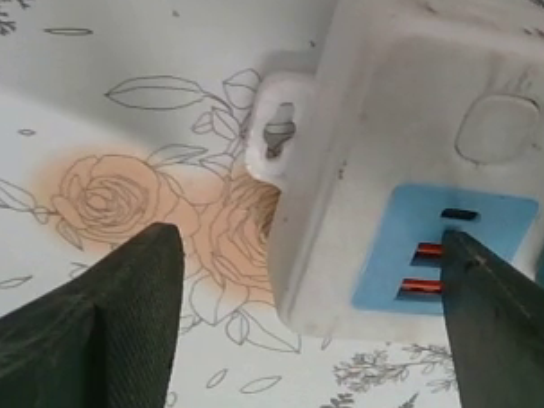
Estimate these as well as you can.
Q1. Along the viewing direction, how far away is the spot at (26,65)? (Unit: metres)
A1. 0.147 metres

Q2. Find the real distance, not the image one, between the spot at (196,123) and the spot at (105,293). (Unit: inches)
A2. 2.5 inches

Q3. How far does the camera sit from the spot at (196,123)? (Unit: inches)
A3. 6.3 inches

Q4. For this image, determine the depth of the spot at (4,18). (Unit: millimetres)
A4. 140 millimetres

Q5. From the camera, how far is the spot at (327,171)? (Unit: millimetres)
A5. 136 millimetres

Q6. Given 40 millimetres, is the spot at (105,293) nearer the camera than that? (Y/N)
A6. N

